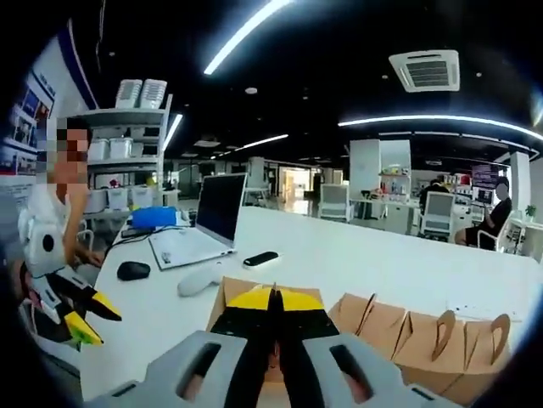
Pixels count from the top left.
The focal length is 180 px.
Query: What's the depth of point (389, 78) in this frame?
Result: It's about 1.73 m away.
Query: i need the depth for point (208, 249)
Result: I'd estimate 0.54 m.
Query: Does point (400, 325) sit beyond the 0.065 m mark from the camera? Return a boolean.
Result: true
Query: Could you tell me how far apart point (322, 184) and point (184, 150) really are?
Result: approx 4.42 m
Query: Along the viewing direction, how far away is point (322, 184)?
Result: 2.63 m or so.
